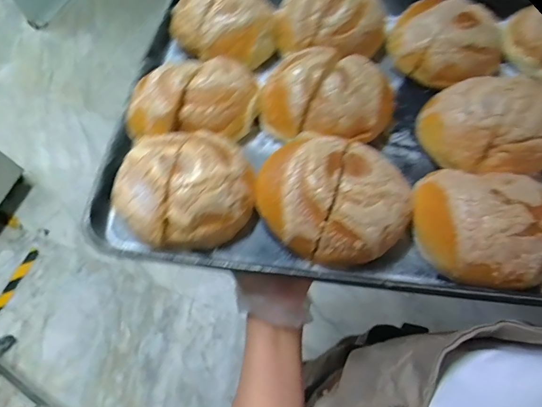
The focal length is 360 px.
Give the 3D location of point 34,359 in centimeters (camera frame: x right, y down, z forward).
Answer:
(-101.8, 67.4, 153.3)

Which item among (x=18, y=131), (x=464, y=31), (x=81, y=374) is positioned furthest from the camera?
(x=18, y=131)

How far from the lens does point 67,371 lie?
157.7 centimetres

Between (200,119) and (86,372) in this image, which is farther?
(86,372)

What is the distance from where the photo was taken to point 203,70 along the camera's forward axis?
39.0cm

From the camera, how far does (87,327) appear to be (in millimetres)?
1676

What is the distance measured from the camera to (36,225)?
1710mm

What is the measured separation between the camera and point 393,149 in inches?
15.99

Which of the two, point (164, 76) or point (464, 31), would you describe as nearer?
point (164, 76)

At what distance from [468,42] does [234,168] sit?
12.70 inches

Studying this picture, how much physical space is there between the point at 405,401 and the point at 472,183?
188 millimetres

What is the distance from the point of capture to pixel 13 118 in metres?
1.894

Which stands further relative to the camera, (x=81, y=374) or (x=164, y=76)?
(x=81, y=374)

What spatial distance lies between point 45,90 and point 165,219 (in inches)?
85.80

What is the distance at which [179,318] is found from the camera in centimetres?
156.5

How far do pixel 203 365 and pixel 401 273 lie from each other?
129.9 centimetres

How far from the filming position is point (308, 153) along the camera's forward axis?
12.85 inches

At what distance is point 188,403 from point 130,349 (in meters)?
0.349

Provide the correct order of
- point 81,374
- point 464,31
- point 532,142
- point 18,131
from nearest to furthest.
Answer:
1. point 532,142
2. point 464,31
3. point 81,374
4. point 18,131

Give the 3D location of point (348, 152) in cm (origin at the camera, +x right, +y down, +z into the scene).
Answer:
(7.1, -4.7, 33.1)

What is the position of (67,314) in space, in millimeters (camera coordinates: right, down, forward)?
(-948, 516, 1662)

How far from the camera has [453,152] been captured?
1.189 feet

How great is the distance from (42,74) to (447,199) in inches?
93.82
